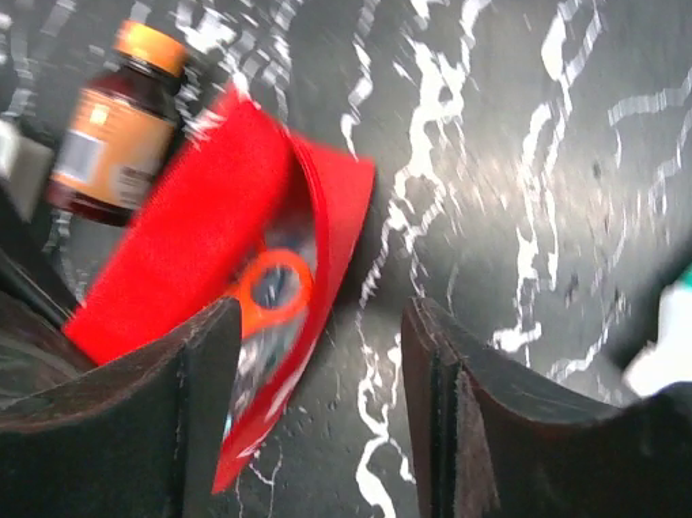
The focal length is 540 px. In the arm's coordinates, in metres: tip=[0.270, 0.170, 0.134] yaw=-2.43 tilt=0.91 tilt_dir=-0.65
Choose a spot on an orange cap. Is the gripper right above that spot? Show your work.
Orange cap: pixel (151, 46)
Spot straight below the gripper: (388, 281)
Error right in the picture: about -0.111 m
Error up in the picture: about 0.114 m
Picture right, in the arm's axes = (cos(yaw), sin(yaw)) = (cos(-2.43), sin(-2.43)) = (-0.757, -0.653)
Picture up, in the arm's axes = (-sin(yaw), cos(yaw)) = (0.653, -0.757)
Move = error right * picture right + error up * picture up = -0.111 * (-0.757, -0.653) + 0.114 * (0.653, -0.757) = (0.158, -0.014) m
Target = tip + move = (0.270, 0.170) + (0.158, -0.014) = (0.428, 0.156) m
Distance to move = sqrt(0.158^2 + (-0.014)^2) = 0.159 m
Lined up (within 0.02 m)? 0.159 >= 0.02, so no
